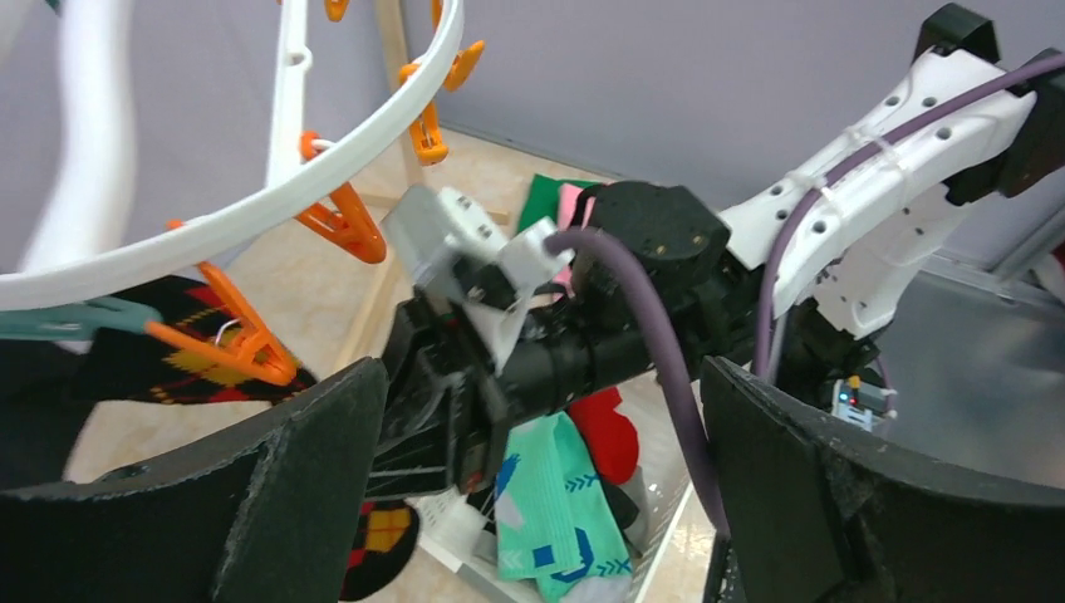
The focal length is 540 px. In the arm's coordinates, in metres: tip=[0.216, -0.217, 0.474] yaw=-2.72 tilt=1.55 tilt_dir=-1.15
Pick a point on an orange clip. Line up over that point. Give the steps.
Orange clip: at (271, 361)
Going straight down, the gripper lands: below the picture
Error right in the picture ≈ -0.114 m
Error up in the picture ≈ 0.046 m
Picture right, in the arm's axes = (cos(yaw), sin(yaw)) = (cos(-2.72), sin(-2.72)) = (-0.912, -0.409)
Picture up, in the arm's axes = (-sin(yaw), cos(yaw)) = (0.409, -0.912)
Move = error right × picture right + error up × picture up = -0.114 × (-0.912, -0.409) + 0.046 × (0.409, -0.912) = (0.123, 0.005) m
New position = tip + move = (0.216, -0.217) + (0.123, 0.005) = (0.339, -0.212) m
Distance to move = √(0.123² + 0.005²) = 0.123 m
Lined up to begin with (within 0.02 m)? 0.123 ≥ 0.02, so no
